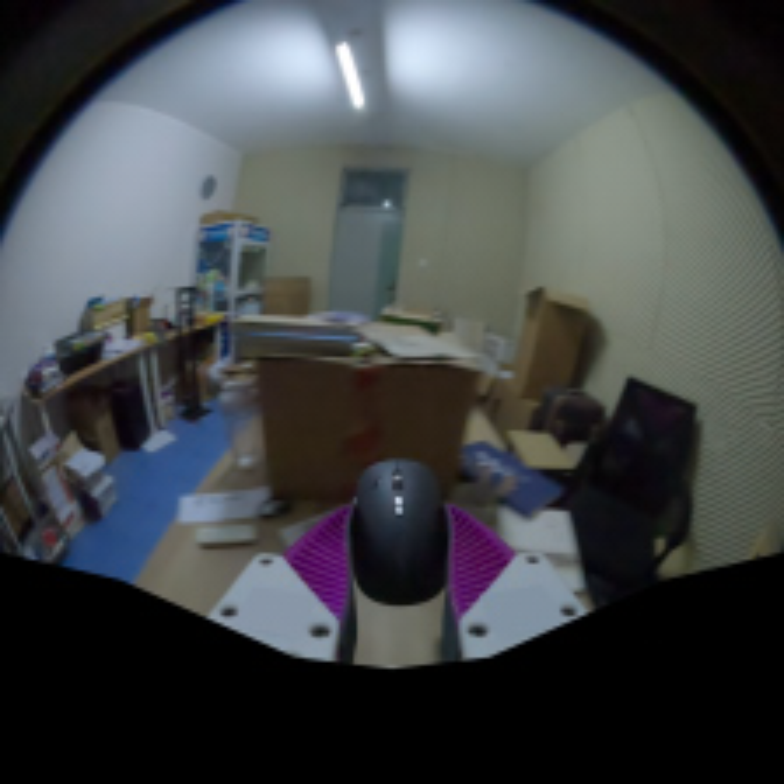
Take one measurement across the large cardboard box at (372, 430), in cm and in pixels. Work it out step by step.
True span ≈ 38.3 cm
Endpoints: (264, 430), (463, 430)
Span in pixels = 463 - 264 = 199 px
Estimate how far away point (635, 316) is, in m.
1.387
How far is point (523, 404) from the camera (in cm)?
205.7
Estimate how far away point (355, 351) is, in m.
0.556
